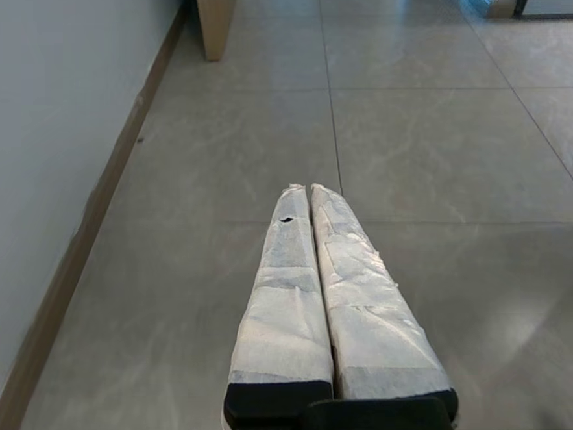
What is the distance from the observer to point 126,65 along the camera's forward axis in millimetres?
1237

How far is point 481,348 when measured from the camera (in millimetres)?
813

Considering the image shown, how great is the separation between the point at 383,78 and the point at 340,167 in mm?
524

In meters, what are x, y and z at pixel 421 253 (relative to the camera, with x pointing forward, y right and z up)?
(0.972, 0.305, -0.089)

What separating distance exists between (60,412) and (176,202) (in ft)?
1.771

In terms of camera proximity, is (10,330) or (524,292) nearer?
(10,330)

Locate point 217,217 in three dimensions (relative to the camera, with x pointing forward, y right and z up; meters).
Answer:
(1.051, -0.172, -0.009)

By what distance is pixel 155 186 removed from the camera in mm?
1134

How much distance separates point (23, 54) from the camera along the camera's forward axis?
74.7 cm

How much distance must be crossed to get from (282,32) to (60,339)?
4.831ft

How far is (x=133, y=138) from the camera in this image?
4.140 ft

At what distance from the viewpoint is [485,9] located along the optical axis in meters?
1.863

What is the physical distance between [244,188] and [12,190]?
21.54 inches

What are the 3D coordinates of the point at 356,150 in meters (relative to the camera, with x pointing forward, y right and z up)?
(1.236, 0.201, 0.185)

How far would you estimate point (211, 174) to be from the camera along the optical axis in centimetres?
116.6

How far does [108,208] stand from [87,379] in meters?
0.457

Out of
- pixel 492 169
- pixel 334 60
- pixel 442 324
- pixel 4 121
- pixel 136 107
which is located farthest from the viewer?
pixel 334 60

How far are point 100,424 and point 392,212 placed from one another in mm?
773

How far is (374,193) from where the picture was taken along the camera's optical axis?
1.109m

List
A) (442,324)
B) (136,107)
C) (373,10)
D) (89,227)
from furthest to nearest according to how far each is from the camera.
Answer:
(373,10) → (136,107) → (89,227) → (442,324)

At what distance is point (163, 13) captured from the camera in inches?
62.19

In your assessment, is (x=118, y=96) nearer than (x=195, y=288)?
No

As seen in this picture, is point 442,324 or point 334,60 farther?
point 334,60
